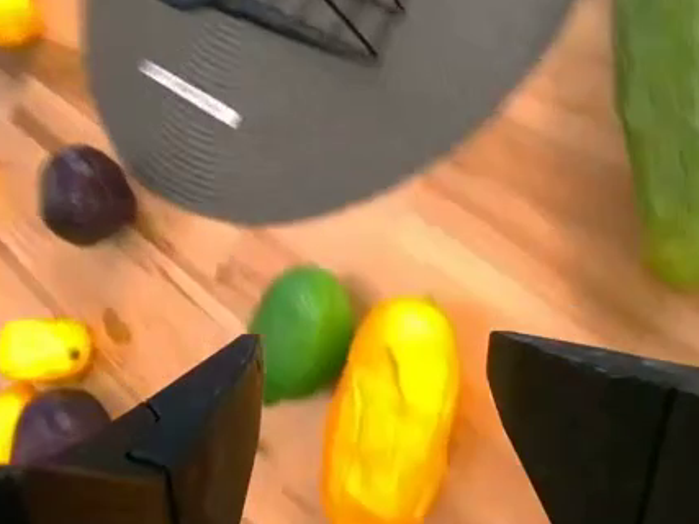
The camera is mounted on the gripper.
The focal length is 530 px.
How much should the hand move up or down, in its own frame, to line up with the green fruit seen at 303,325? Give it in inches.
down 2.2 inches
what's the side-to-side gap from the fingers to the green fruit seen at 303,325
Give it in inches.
left 0.9 inches
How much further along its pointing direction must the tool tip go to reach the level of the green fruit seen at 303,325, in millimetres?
119 millimetres
